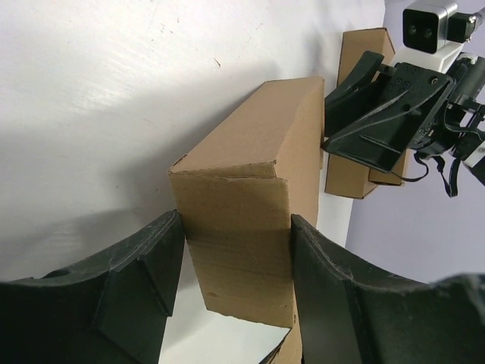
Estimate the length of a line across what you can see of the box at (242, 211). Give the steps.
Actual span ≈ 15.4 cm
Edge pixels: (234, 317), (251, 95)
Span in the image = √((251 − 234)² + (317 − 95)²) = 223 px
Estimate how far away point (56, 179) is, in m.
0.131
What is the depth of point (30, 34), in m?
0.115
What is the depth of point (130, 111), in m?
0.159
